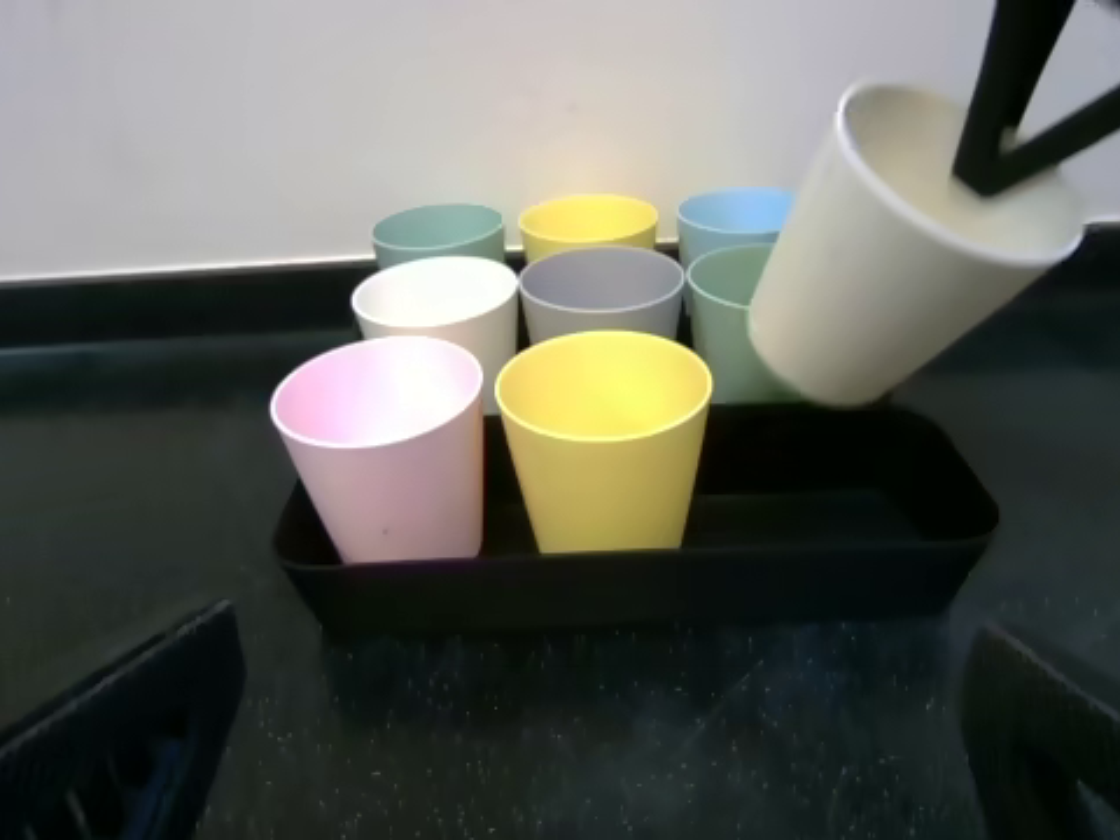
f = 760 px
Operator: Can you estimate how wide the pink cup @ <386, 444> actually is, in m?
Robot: 0.069
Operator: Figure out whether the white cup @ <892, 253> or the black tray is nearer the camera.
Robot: white cup
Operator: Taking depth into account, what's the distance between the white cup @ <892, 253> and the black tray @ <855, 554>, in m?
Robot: 0.109
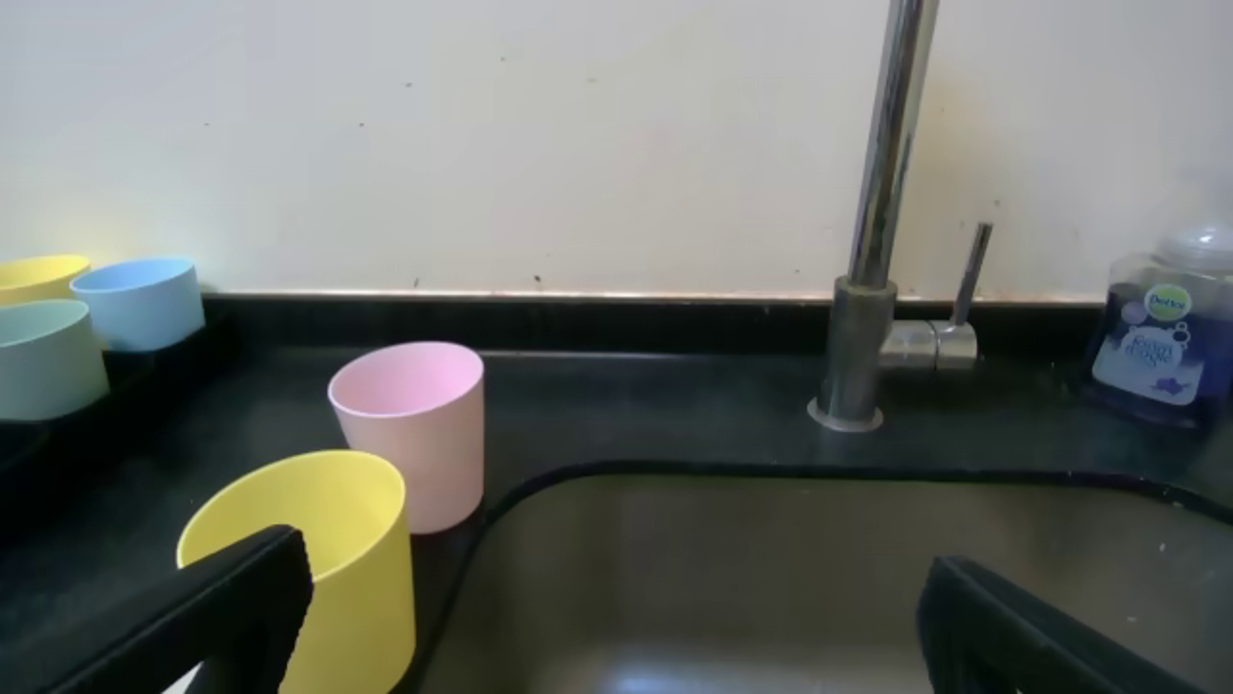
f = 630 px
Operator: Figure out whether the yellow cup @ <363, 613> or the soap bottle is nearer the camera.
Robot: yellow cup
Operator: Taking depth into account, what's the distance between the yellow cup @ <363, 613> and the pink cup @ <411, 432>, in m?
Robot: 0.096
